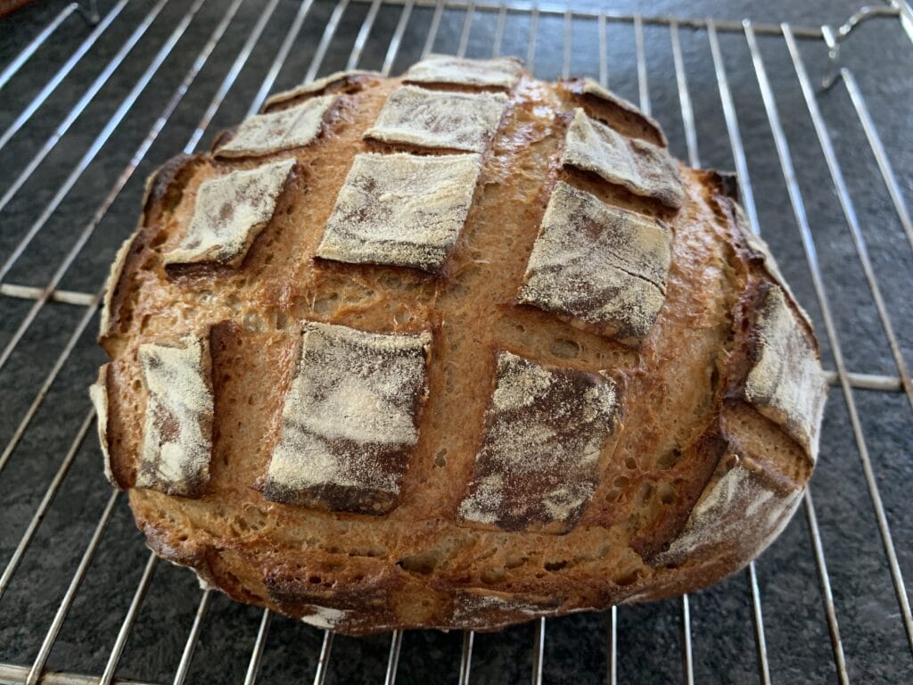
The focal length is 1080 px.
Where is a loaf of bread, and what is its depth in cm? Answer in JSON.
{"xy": [453, 358], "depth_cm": 32.2}
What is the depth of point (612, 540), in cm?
32.9
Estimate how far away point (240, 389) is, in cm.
32.7
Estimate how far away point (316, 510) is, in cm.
31.9
